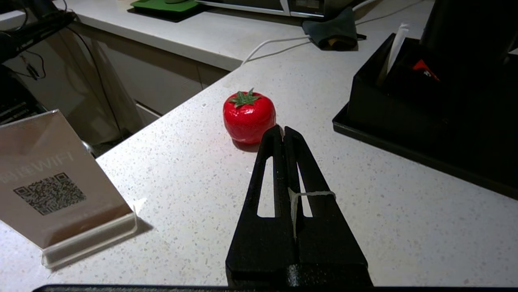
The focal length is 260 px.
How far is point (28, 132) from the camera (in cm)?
21.2
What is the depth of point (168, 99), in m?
1.00
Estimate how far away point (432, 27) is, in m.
0.42
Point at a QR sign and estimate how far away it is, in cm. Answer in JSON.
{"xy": [52, 182], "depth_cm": 24.6}
